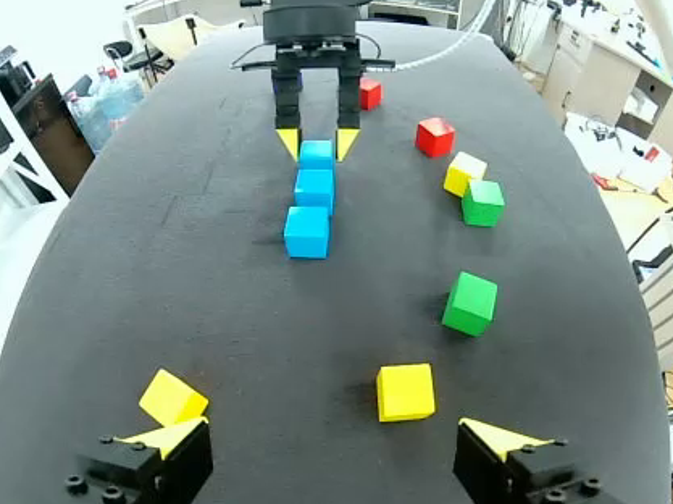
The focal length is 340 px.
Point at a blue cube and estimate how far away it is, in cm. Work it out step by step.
Pixel: (307, 226)
Edge pixels: (307, 207), (307, 257)
Span in pixels = 257 - 207 = 50 px
Physical span ≈ 3.9 cm
Depth = focal length × physical span / span in pixels = 340 × 3.9 / 50 = 26.5 cm
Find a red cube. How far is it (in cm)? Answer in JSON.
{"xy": [436, 134], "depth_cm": 30.6}
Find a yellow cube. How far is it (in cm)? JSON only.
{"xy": [404, 385], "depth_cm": 19.4}
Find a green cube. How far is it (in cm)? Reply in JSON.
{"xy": [472, 299], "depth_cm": 21.9}
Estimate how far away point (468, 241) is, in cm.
27.8
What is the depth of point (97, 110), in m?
1.365
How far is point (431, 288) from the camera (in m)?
0.257
